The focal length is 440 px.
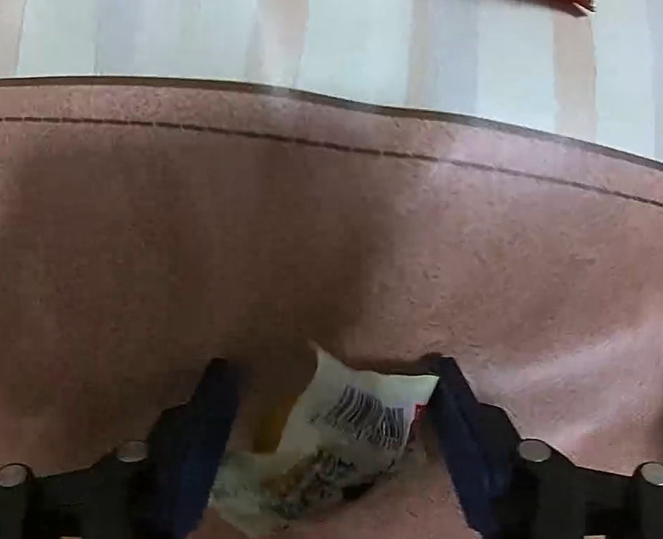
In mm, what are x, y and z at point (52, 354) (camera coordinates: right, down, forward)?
(-83, 26, 108)

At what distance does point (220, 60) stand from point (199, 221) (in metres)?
0.041

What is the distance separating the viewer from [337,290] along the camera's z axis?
110 millimetres

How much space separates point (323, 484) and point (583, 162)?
11.4 centimetres

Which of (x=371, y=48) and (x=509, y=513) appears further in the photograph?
(x=371, y=48)

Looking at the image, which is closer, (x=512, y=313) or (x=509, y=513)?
(x=509, y=513)

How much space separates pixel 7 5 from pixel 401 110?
0.124m

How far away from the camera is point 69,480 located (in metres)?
0.066

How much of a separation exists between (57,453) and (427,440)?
0.392 feet

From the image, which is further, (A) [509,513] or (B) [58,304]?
(B) [58,304]

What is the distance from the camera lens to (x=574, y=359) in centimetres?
11.3

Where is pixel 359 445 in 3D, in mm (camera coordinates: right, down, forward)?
(7, 46, 108)

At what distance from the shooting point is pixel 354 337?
0.112m

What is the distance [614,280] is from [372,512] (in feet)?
0.344

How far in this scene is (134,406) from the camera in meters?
0.112

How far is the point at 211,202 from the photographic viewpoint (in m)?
0.104

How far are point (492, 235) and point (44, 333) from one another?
130 millimetres

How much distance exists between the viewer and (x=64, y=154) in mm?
98

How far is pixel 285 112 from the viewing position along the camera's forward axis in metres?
0.099

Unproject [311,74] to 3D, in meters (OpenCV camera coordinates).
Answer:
(-0.005, -0.047, 0.097)

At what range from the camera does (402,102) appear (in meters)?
0.099
